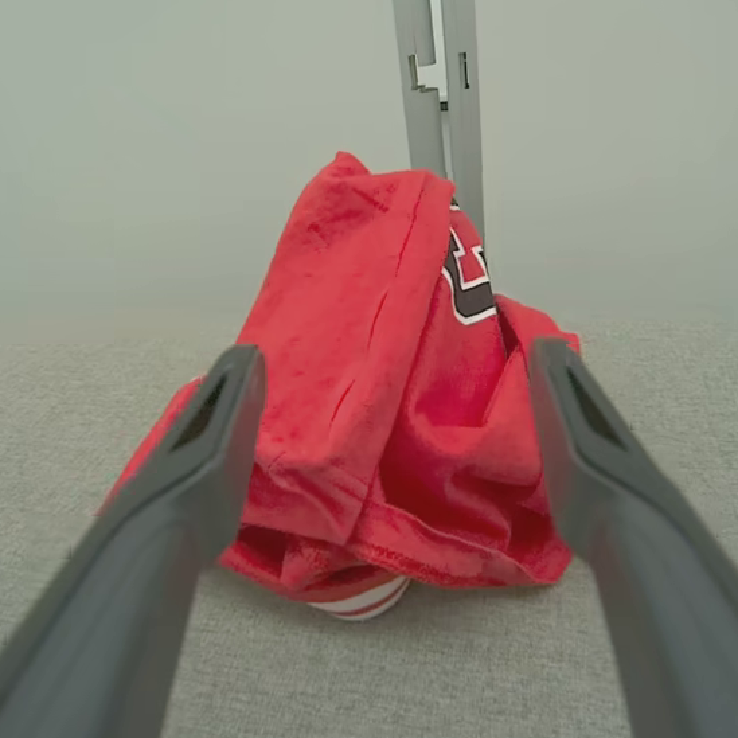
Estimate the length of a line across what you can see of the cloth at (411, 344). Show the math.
Real size ≈ 16.9 cm
Edge pixels: (392, 604), (424, 171)
Apparent size = √((424 − 392)² + (604 − 171)²) = 434 px
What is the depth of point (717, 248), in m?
0.67
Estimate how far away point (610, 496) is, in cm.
8.0
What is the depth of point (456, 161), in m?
0.71
